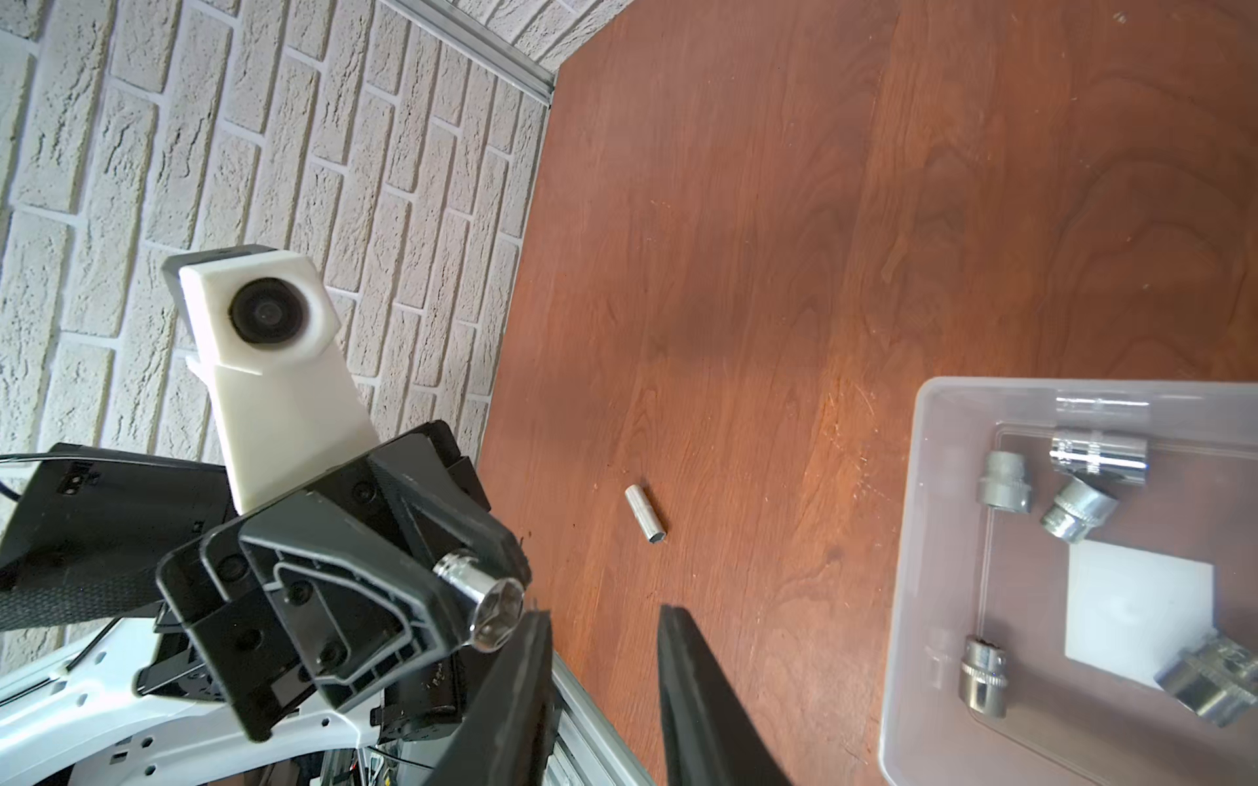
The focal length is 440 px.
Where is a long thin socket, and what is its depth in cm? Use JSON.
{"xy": [645, 514], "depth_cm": 36.8}
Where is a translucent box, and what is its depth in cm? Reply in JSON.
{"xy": [905, 543], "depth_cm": 17.1}
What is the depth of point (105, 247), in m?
0.524
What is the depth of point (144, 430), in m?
0.557
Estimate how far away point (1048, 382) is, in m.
0.147
